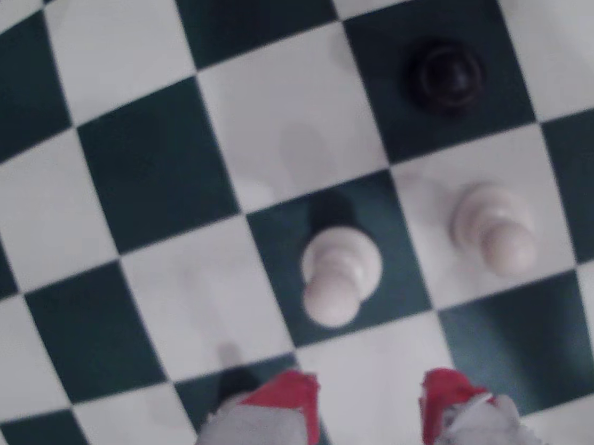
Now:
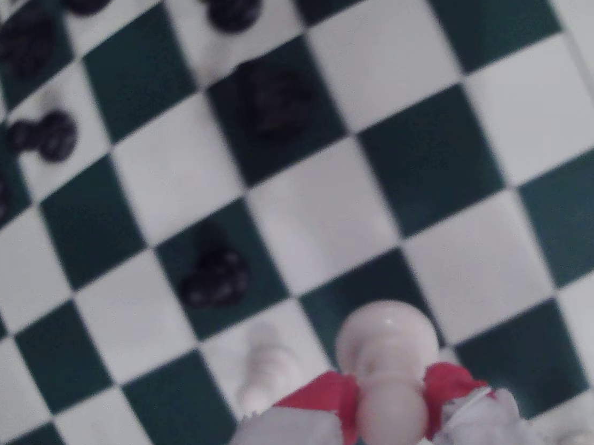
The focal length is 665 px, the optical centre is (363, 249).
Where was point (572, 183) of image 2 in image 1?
out of view
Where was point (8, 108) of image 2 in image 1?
out of view
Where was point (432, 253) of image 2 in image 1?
out of view
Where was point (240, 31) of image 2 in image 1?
out of view
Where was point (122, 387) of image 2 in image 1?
[250, 220]
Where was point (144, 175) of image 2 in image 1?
out of view
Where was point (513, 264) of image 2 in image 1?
out of view
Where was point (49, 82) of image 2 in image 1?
out of view
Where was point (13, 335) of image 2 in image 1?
[79, 131]
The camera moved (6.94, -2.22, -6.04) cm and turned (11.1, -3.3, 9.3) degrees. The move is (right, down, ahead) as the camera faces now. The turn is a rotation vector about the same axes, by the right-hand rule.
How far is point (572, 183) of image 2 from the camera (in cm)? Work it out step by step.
Match in image 1: out of view, so can't triangulate
Depth by eye ≈ 19.6 cm
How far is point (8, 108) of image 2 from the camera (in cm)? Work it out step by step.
Match in image 1: out of view, so can't triangulate
Depth by eye ≈ 20.7 cm
